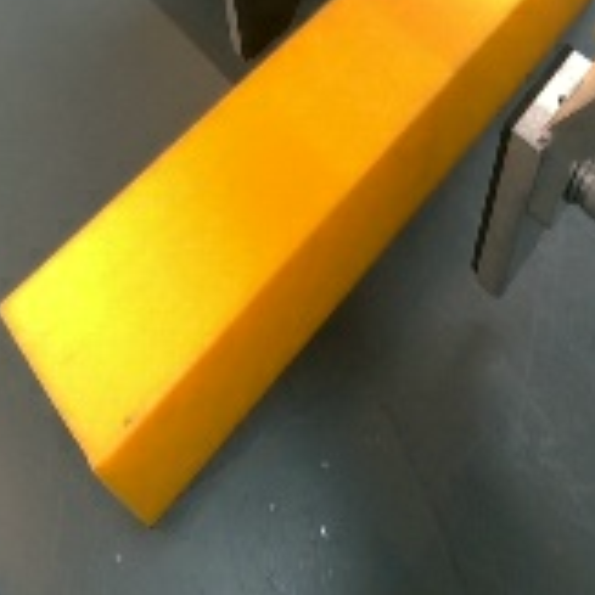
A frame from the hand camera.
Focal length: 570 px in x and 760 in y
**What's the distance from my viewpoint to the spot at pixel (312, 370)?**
15.3 centimetres.

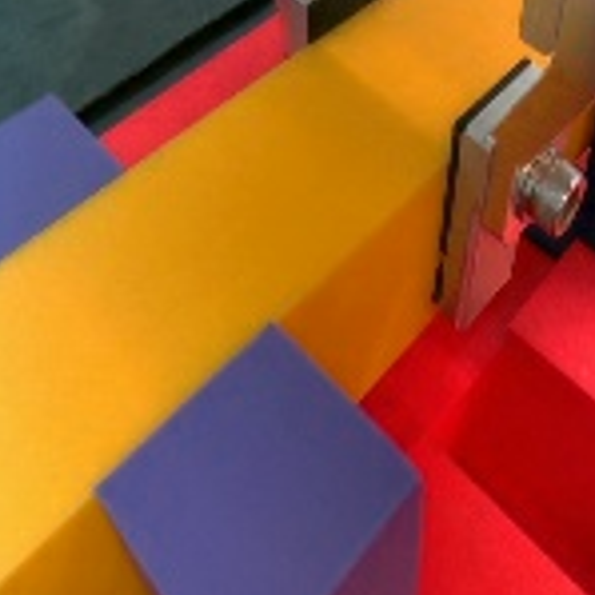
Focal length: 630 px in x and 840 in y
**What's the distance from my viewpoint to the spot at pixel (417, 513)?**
7.7 centimetres.

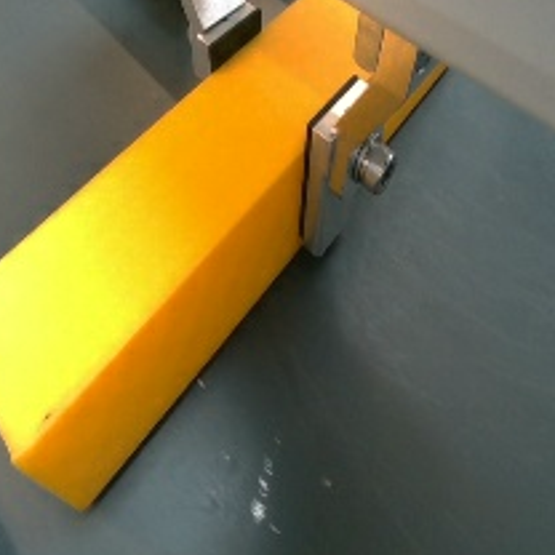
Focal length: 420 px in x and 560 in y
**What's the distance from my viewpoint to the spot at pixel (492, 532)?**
11.8 centimetres.

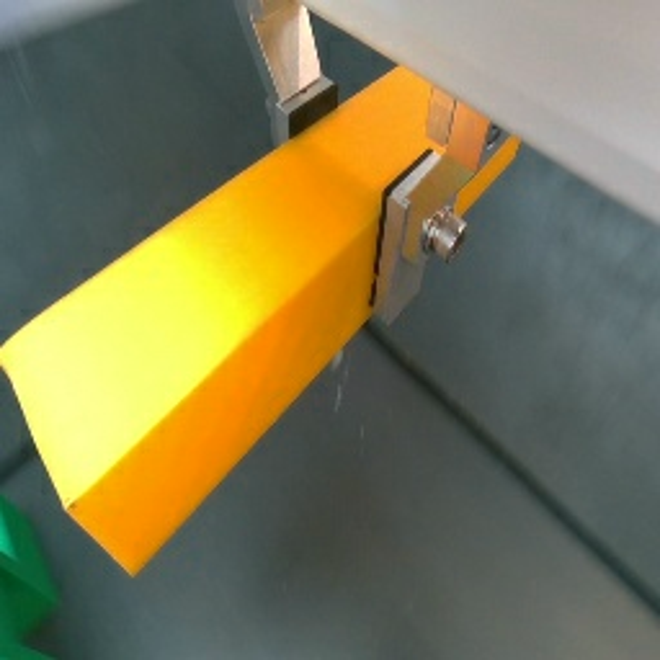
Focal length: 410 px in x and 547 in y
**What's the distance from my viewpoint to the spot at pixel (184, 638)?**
25.4 centimetres.

